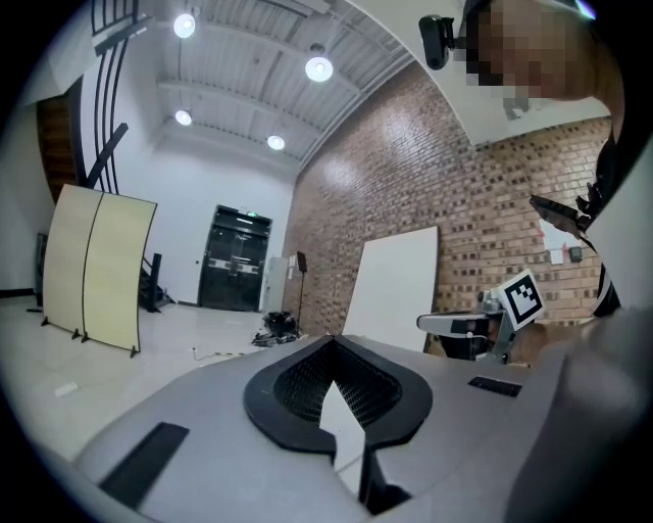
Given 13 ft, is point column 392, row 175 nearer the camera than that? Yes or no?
Yes

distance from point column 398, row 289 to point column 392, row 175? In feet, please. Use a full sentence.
Between point column 398, row 289 and point column 392, row 175, the distance is 4.8 ft.

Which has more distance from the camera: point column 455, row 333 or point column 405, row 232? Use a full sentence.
In terms of distance to the camera, between point column 405, row 232 and point column 455, row 333 the larger belongs to point column 405, row 232.

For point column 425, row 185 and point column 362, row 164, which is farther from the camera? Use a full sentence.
Measured from the camera, the farther of point column 425, row 185 and point column 362, row 164 is point column 362, row 164.

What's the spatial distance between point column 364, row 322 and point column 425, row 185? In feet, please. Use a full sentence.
From point column 364, row 322 to point column 425, row 185 it is 5.1 ft.

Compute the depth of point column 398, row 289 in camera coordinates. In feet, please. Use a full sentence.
By my estimate, point column 398, row 289 is 4.2 ft from the camera.

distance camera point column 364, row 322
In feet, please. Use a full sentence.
The estimated depth of point column 364, row 322 from the camera is 4.7 ft.

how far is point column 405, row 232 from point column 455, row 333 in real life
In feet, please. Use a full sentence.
The vector from point column 455, row 333 to point column 405, row 232 has a length of 5.0 ft.

